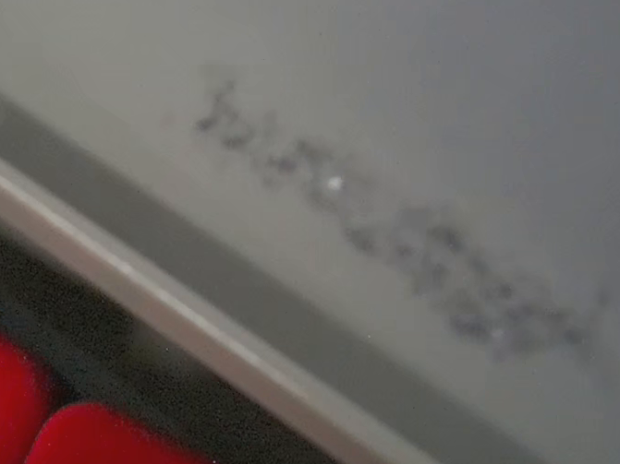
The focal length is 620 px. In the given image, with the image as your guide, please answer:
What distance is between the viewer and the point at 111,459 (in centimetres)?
8.7

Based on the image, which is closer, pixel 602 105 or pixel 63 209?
pixel 63 209

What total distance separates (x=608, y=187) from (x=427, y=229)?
1.8cm

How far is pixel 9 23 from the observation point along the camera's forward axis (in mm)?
74

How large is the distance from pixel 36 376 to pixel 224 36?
0.053 meters

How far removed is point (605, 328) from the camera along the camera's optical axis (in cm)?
7.5

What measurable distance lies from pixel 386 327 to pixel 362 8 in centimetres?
3.6

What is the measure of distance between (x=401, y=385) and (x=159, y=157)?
1.38 inches

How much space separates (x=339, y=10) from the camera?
0.271ft

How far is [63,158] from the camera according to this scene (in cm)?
7.0

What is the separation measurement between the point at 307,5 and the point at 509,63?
2.3cm

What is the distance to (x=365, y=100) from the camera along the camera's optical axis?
7.9cm

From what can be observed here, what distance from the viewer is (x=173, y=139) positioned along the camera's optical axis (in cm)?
7.4

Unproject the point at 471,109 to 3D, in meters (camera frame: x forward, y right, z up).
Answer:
(0.081, 0.016, 0.012)

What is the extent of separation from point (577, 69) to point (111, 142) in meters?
0.051

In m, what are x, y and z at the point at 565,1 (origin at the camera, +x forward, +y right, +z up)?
(0.087, 0.025, 0.023)

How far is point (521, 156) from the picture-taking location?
0.080 metres

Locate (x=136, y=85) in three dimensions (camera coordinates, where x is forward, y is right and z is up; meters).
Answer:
(0.075, -0.021, 0.017)

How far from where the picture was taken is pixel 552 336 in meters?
0.073
